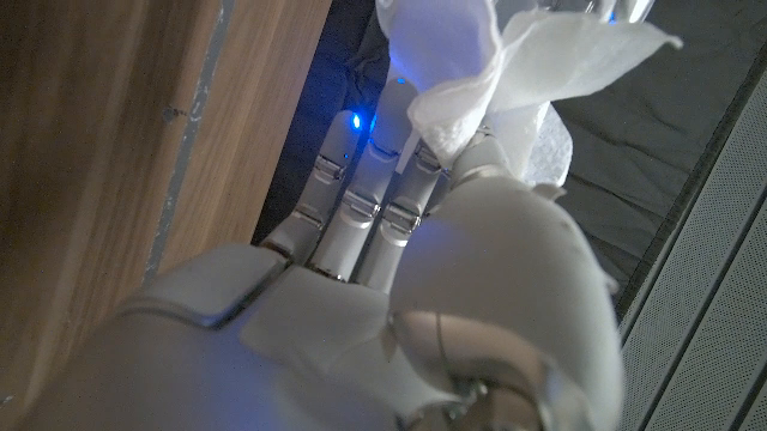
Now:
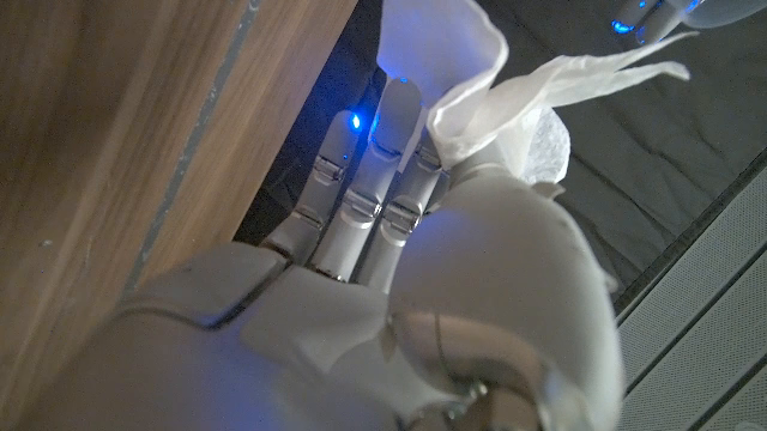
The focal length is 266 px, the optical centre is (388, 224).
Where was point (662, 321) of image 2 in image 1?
[681, 299]
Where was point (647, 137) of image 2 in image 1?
[608, 130]
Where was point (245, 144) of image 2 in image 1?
[217, 230]
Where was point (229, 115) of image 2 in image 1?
[193, 212]
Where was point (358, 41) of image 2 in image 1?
[316, 106]
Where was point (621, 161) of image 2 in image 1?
[589, 158]
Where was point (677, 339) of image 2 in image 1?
[702, 314]
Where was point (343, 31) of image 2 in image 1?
[300, 101]
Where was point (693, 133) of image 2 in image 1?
[651, 118]
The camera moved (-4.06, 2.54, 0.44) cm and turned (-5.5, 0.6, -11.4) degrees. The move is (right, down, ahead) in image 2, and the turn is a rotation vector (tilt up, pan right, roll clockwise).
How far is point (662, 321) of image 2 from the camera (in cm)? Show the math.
In image 1: (681, 299)
Lens distortion: small, but non-square pixels can throw off triangulation
Depth ≈ 104.8 cm
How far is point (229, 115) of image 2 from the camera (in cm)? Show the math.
In image 1: (193, 212)
Lens distortion: small, but non-square pixels can throw off triangulation
Depth ≈ 28.9 cm
